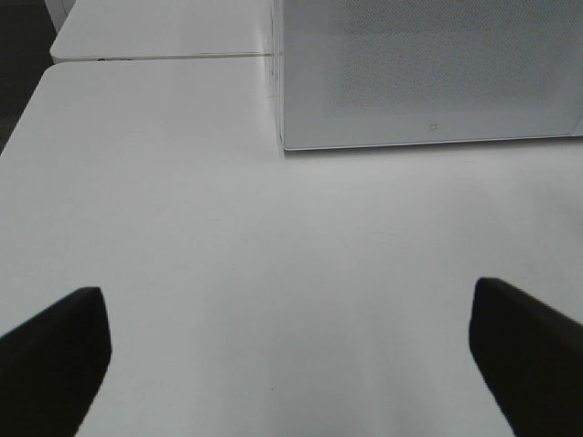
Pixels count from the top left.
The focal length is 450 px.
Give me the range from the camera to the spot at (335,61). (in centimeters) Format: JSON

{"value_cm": 43.1}

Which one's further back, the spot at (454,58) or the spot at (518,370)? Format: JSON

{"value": "spot at (454,58)"}

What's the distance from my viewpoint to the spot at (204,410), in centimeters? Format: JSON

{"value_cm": 34.9}

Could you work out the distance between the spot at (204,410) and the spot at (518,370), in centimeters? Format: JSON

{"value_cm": 29.4}

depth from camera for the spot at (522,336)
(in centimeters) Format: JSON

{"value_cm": 10.0}

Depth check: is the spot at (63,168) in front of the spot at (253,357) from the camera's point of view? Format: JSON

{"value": false}

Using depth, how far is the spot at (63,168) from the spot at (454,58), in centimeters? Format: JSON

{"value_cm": 43.8}

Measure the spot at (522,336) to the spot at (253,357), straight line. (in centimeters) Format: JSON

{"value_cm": 30.0}

